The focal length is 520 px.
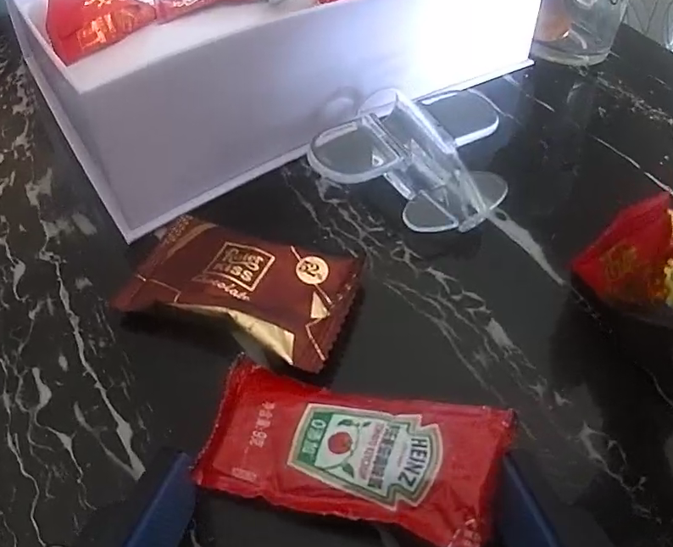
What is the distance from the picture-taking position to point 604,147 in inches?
8.24

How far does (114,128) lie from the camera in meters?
0.14

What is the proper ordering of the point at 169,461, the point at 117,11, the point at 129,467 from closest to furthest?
the point at 169,461 → the point at 129,467 → the point at 117,11

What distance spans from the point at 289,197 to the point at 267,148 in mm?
21

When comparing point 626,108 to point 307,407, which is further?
point 626,108

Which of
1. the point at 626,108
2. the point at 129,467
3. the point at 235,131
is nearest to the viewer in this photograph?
the point at 129,467

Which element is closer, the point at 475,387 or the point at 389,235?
the point at 475,387

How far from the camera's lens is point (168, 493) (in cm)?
9.3

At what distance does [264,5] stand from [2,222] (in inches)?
8.13

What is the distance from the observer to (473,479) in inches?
4.19

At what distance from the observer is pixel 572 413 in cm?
13.0

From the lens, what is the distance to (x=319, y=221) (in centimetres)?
17.6

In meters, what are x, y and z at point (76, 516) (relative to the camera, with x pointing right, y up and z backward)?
(-0.067, -0.061, -0.111)

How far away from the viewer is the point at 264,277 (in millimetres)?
147

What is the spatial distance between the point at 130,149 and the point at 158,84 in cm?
2.2

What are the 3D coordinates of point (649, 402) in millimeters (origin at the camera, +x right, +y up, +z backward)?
(93, -37, -130)

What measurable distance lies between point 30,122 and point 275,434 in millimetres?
215

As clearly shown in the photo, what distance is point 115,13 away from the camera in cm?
26.2

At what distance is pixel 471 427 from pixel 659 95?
0.823 ft

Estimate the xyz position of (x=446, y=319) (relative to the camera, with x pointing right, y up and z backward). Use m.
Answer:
(0.032, -0.013, -0.150)

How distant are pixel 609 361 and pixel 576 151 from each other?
0.11 m

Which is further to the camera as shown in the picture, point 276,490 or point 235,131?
point 235,131

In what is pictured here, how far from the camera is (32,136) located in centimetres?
21.9
